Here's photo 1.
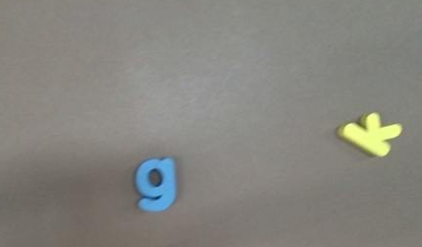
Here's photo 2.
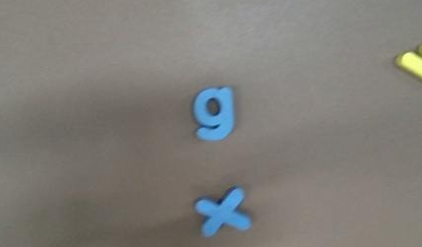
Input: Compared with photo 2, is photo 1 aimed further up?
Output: Yes
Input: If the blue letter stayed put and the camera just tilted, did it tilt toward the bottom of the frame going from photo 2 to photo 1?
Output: No
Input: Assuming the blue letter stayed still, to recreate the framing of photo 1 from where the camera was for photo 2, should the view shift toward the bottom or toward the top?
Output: Toward the top
